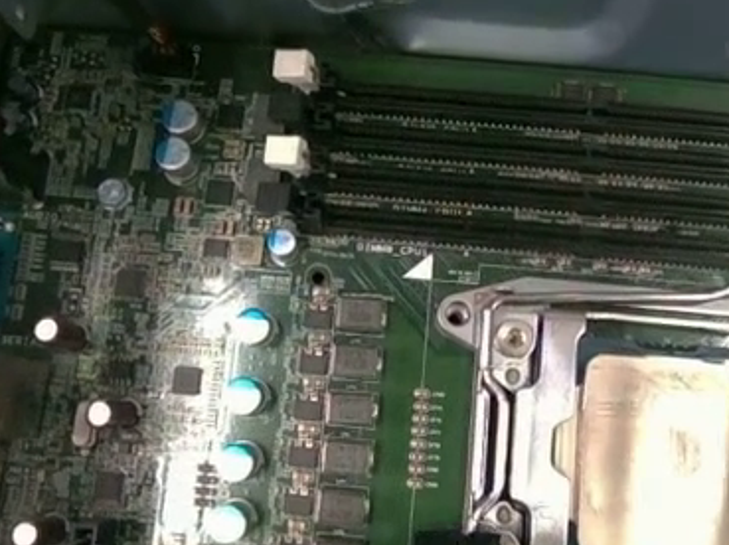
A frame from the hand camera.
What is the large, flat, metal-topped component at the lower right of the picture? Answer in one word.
Processor
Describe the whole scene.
This is a close view of a green circuit board with a row of long dark memory slots across the top. A metal-topped processor sits in a metal socket frame at the lower right. Capacitors, chips and other small components cover the left side, where a bright glare falls on part of the board.
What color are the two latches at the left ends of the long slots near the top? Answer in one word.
White
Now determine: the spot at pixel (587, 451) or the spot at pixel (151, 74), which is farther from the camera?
The spot at pixel (151, 74).
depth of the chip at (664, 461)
0.161 m.
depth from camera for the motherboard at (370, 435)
0.172 m.
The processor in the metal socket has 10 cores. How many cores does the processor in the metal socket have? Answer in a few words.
10 cores
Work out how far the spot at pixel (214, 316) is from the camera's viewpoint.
0.179 m.
